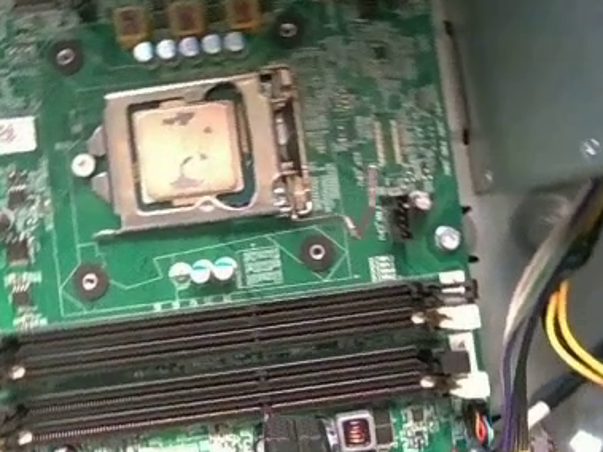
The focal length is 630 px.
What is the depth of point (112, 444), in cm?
20.3
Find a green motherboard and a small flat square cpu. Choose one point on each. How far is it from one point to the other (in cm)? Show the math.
Green motherboard: pixel (277, 16), depth ≈ 21.4 cm
Small flat square cpu: pixel (190, 148), depth ≈ 20.3 cm
Difference in the image plane ≈ 5.4 cm
Depth difference = 21.4 - 20.3 = 1.1 cm
Straight-line distance = sqrt(difference in the image plane^2 + depth difference^2) = sqrt(5.4^2 + 1.1^2) = 5.5 cm
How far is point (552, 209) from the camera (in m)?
0.22
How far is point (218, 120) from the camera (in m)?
0.20
